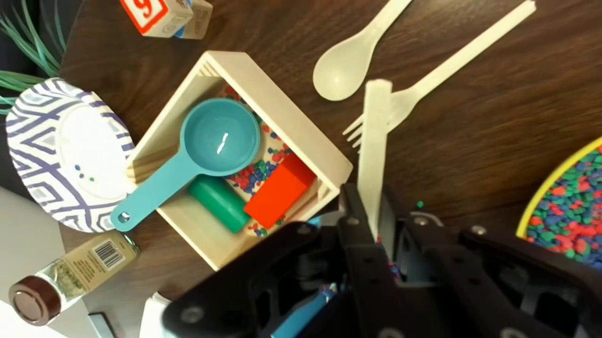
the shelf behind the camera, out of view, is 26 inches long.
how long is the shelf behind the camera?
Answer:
it's 26 inches long.
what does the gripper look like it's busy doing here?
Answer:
handling a pale wooden utensil
Quick one: depth of the red block at (280, 190)?
Answer:
About 0.273 metres.
Which one is closer up, the jar at (84, 272) or the pale fork at (434, 77)?
Answer:
The pale fork is nearer.
Compare the teal scoop at (221, 126) with point (418, 272): which one is closer to the camera?
Answer:
Point (418, 272), it seems.
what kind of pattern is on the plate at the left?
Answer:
it has blue-purple geometric lines on white.
In this picture, how far from the camera is the green cylinder at (218, 203)?
Answer:
0.305 metres from the camera.
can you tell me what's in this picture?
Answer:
a black gripper holds a pale wooden stick-like piece over a dark wood table with an open wooden box, wooden utensils, a patterned plate, a bottle and a bowl of colorful bits.
